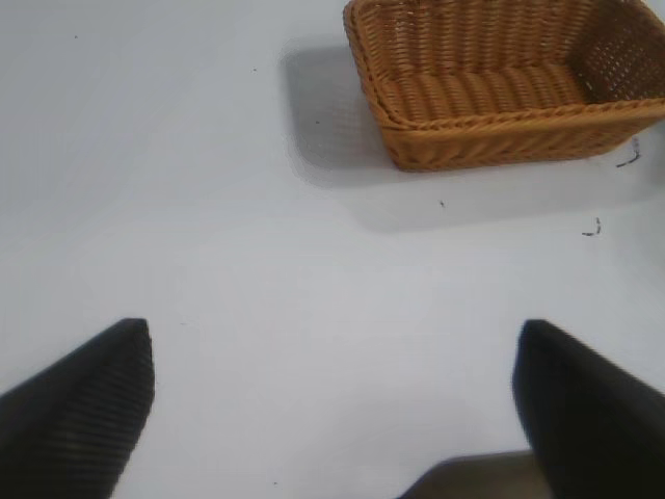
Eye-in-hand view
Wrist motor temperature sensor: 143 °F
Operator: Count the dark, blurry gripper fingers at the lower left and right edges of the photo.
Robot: Two
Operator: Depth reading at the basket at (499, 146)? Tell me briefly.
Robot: Approximately 40.6 centimeters.
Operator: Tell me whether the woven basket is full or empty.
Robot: The basket looks empty.
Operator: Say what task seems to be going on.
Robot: The gripper may be about to put something in the basket or move it, but the photo doesn't show which.
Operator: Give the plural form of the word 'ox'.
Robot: Oxen
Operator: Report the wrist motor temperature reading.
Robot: The wrist motor temperature reads 143 °F.
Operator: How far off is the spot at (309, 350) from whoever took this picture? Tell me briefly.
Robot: I'd estimate 34.9 centimeters.
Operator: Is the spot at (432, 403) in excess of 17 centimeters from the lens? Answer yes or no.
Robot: Yes
